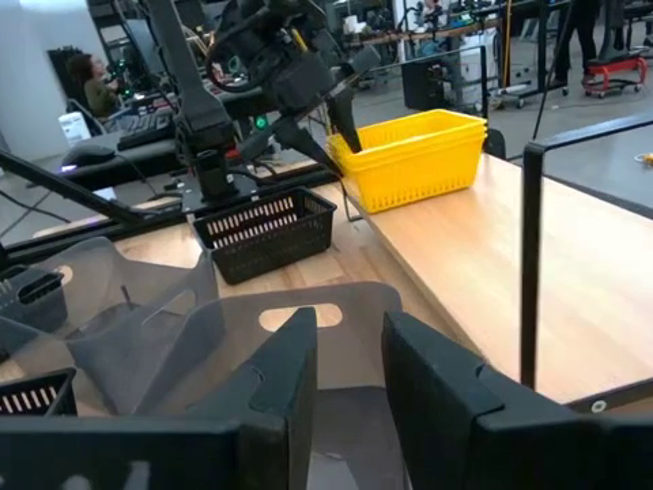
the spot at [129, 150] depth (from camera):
99.3cm
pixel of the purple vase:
not in the image
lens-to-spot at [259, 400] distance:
6.2cm
